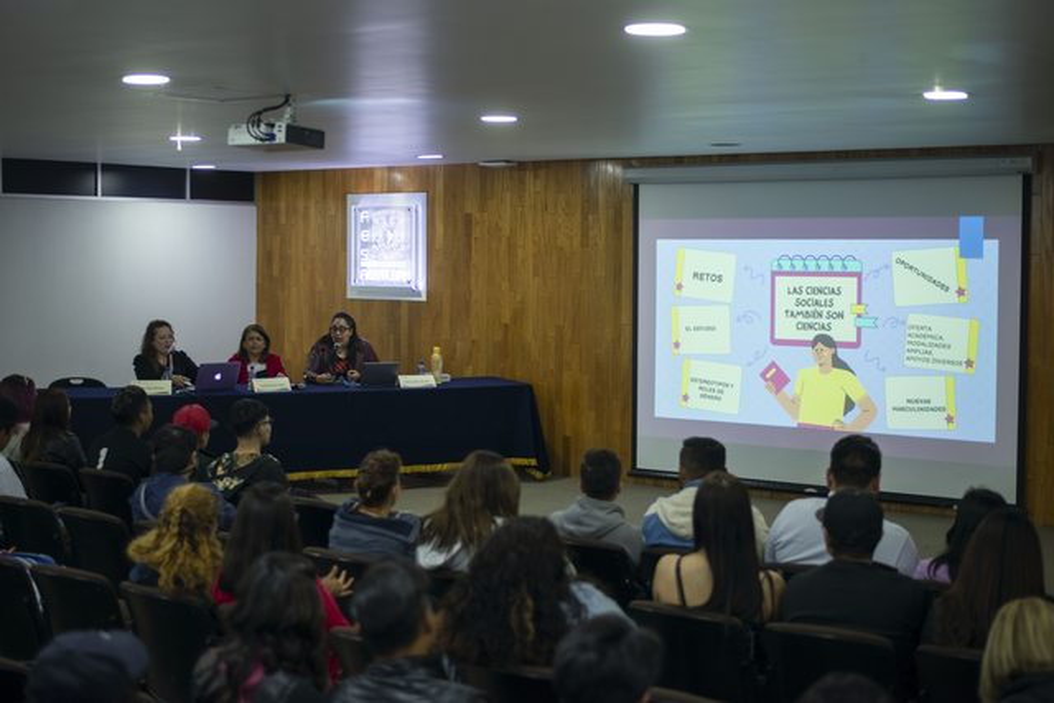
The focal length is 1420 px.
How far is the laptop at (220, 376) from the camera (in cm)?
1050.8
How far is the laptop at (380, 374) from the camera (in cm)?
1125.8
